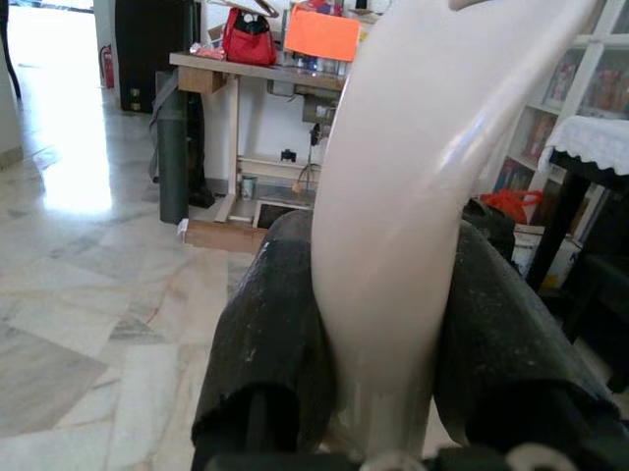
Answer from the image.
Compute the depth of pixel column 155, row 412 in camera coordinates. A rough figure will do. 94 cm
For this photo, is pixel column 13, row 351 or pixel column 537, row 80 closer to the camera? pixel column 537, row 80
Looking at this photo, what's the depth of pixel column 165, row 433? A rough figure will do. 90 cm
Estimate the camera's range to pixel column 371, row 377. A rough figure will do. 6 cm
